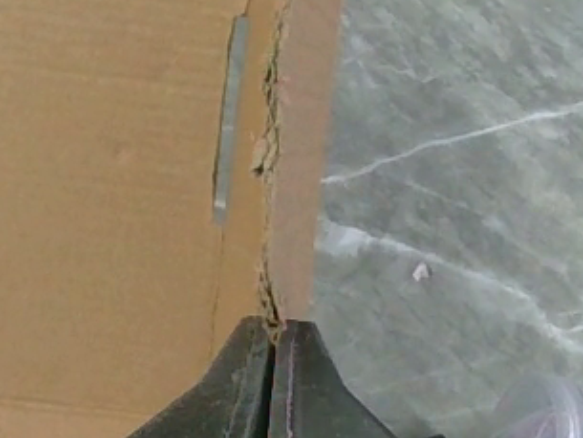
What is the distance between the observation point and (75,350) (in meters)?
0.245

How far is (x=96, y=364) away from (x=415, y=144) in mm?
179

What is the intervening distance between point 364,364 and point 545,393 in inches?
2.75

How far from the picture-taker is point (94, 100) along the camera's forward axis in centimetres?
24.5

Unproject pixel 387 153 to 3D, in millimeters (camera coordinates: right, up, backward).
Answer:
(41, 28, -357)

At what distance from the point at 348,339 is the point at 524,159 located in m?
0.125

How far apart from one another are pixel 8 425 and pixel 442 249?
0.183 metres

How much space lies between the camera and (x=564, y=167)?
0.378 meters

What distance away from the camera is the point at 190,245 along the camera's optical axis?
0.801ft

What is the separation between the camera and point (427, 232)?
34.6 centimetres

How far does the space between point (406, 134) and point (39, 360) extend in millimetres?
189

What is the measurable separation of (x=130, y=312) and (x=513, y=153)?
0.204 metres

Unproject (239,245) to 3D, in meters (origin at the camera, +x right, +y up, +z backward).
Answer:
(-0.015, -0.008, -0.239)

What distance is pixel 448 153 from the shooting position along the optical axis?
0.365m

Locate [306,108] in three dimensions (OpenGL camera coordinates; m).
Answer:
(0.003, 0.018, -0.137)

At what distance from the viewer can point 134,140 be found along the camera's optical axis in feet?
0.803

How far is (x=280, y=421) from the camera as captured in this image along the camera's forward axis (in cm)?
9.6

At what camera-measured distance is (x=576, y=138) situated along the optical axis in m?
0.386
